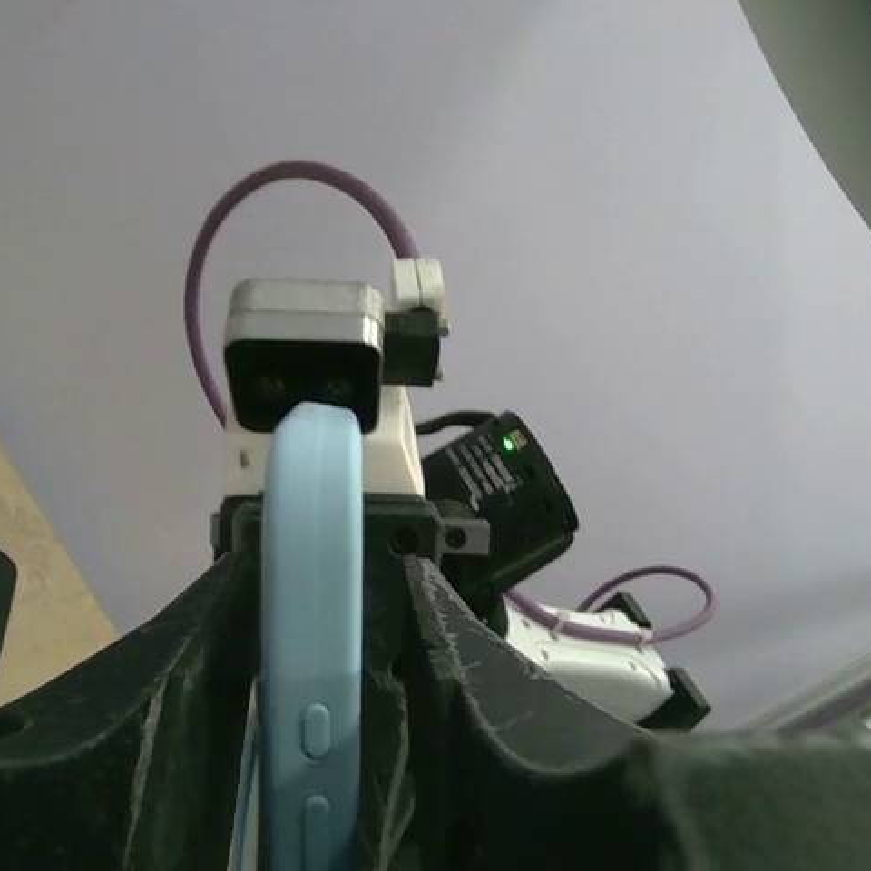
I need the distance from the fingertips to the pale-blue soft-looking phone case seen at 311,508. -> Estimated at 5.2cm.
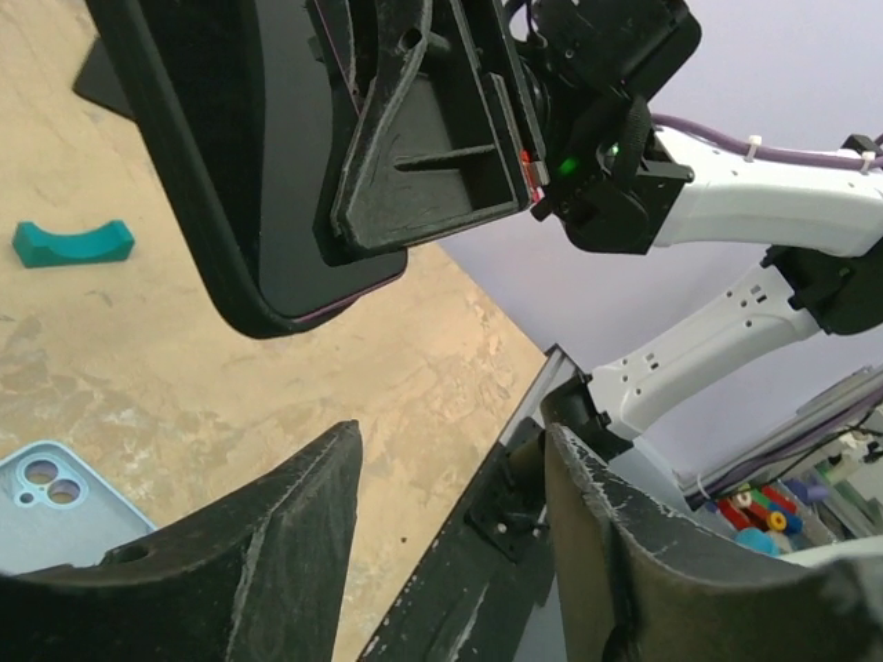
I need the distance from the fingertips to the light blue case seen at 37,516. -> Estimated at 31.7cm.
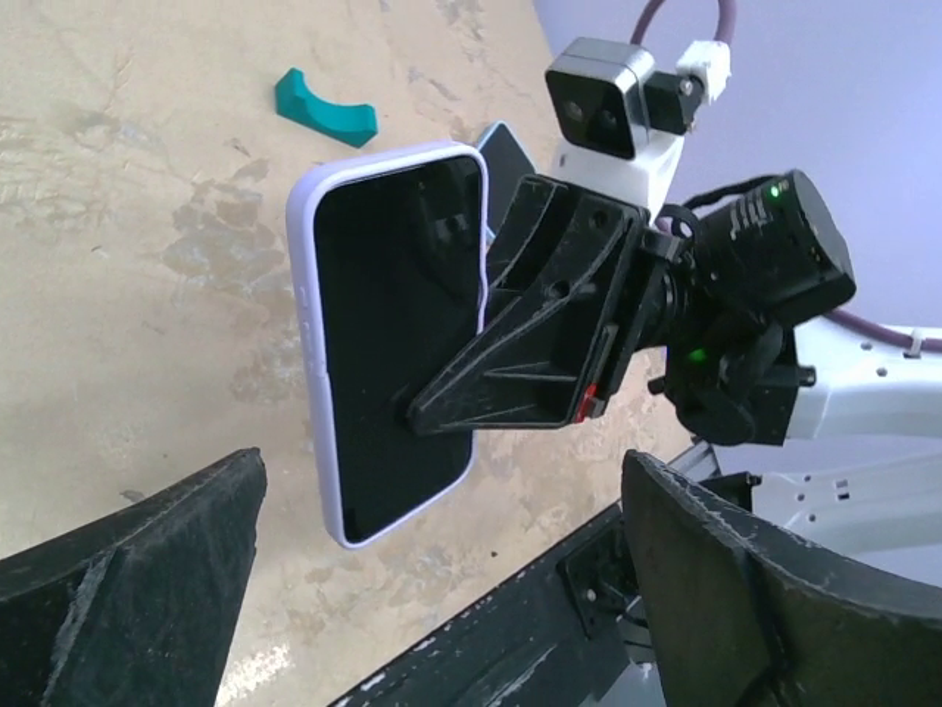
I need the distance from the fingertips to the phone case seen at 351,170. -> Estimated at 8.5cm.
